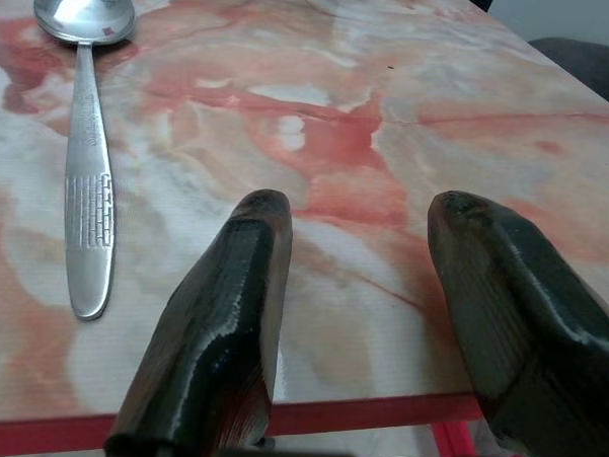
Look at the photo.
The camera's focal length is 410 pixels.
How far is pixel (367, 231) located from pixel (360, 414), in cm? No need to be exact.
5
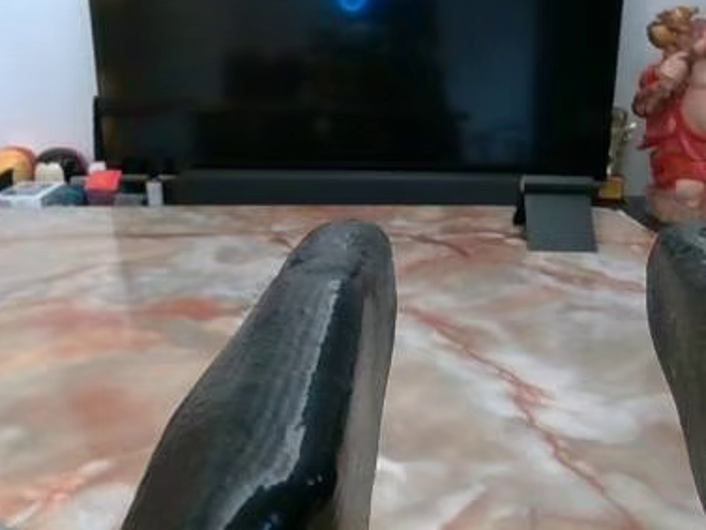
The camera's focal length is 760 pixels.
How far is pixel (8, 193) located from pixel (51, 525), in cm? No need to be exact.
130
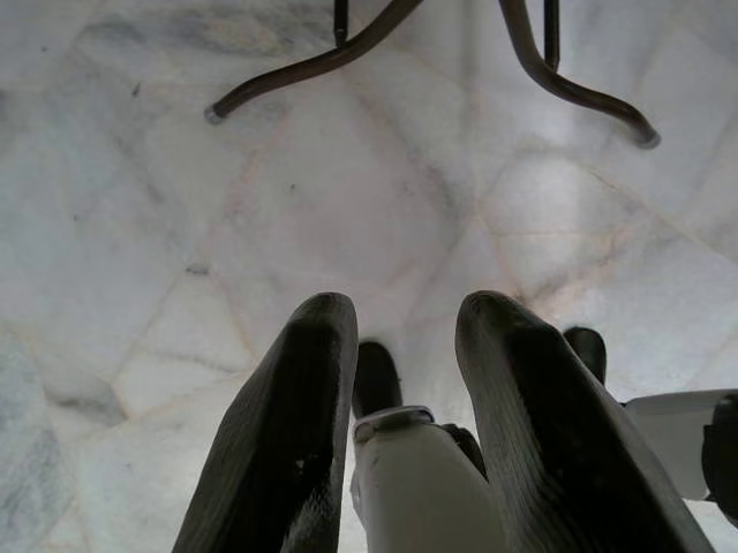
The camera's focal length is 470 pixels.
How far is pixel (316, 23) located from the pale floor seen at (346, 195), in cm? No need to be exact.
26
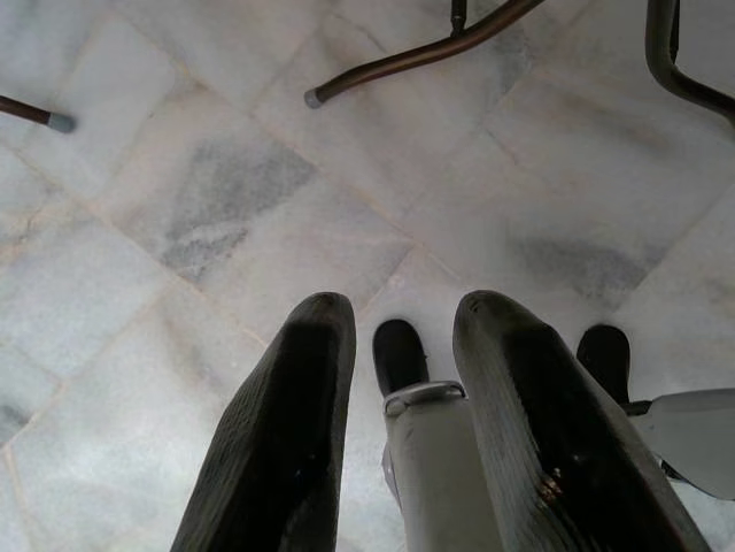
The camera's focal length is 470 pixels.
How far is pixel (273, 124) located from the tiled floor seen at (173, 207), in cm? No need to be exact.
20
